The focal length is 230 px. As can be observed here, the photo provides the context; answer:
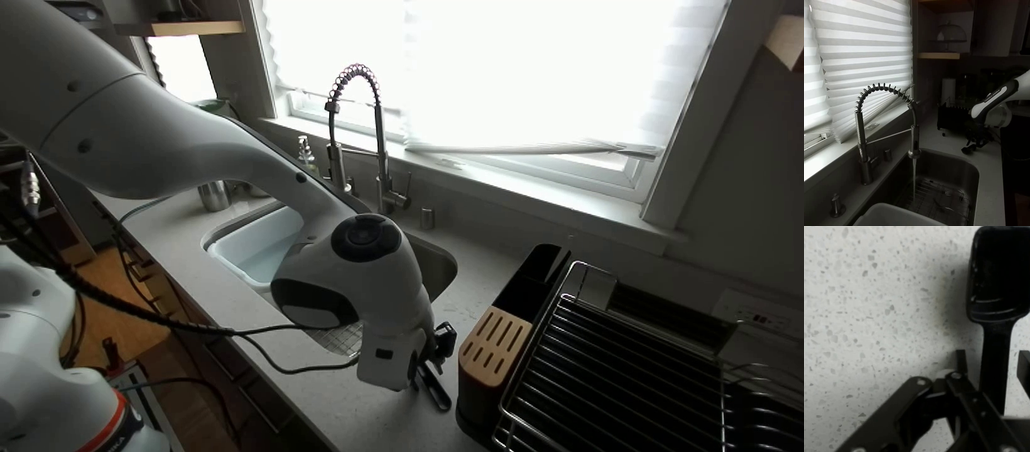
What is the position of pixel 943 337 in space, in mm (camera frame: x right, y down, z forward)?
(19, -1, 161)

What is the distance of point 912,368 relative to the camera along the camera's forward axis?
0.539ft

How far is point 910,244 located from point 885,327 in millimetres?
54

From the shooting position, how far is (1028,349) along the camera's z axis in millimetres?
173

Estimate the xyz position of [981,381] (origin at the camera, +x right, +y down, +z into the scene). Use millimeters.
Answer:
(45, 30, 156)

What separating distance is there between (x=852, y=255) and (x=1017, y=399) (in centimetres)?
16.3

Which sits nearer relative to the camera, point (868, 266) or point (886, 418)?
point (886, 418)

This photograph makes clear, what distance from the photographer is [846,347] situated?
0.506ft

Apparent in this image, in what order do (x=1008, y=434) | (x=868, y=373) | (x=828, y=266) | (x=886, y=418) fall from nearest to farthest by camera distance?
(x=1008, y=434)
(x=886, y=418)
(x=828, y=266)
(x=868, y=373)

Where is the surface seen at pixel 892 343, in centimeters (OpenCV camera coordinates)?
(-1.6, 0.3, 15.7)

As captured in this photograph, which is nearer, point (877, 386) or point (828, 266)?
point (828, 266)

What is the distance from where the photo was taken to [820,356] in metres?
0.15

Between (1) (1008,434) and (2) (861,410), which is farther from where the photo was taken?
(2) (861,410)

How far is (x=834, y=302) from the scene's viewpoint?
14.6cm

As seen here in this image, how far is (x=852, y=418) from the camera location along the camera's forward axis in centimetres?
16.8

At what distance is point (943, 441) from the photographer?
0.18 meters

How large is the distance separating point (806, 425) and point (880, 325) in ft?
0.27

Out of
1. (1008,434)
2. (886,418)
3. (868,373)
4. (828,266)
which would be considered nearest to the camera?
(1008,434)

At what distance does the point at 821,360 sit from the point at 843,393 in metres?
0.03

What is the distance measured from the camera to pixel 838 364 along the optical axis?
6.16 inches

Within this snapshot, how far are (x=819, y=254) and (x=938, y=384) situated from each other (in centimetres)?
9.8

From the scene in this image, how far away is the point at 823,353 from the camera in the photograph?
6.04 inches

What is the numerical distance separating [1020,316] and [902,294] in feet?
0.25
